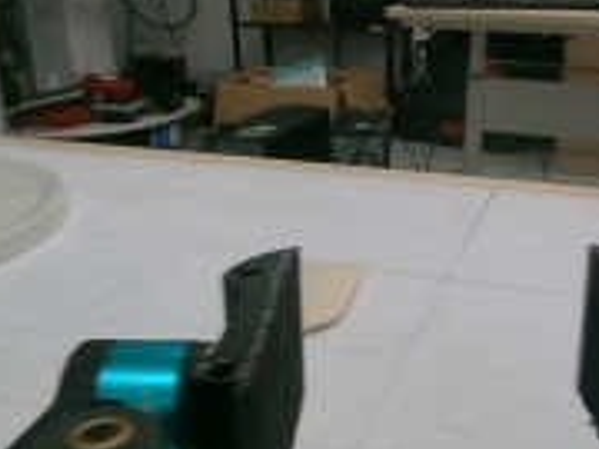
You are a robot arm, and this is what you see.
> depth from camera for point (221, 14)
About 3427 mm
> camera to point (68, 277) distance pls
About 329 mm
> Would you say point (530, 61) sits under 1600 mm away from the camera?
Nope
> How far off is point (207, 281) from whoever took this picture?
About 317 mm
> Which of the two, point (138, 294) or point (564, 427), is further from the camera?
Point (138, 294)
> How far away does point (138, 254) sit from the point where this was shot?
About 350 mm
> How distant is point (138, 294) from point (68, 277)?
About 40 mm
